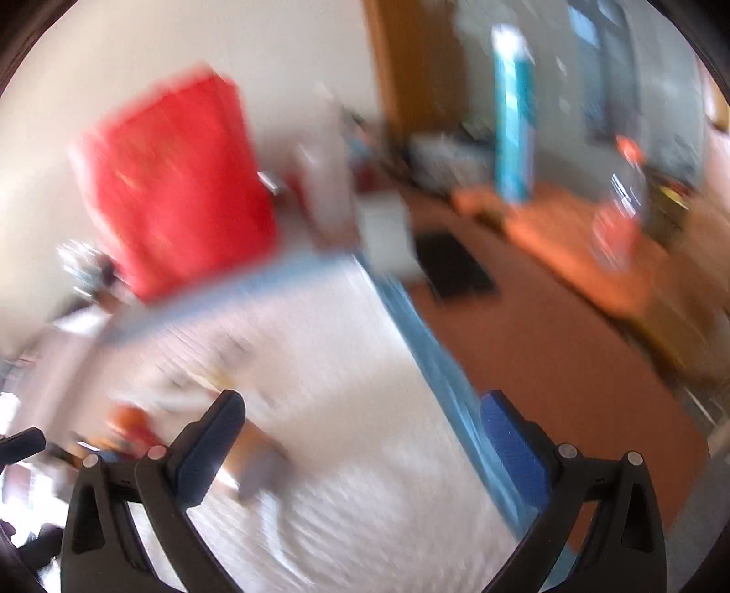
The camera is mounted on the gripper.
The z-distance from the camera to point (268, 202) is 0.43 m.
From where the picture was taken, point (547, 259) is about 0.32 m away.
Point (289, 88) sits 0.59 m from the camera.
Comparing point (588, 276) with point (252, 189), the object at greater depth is point (252, 189).
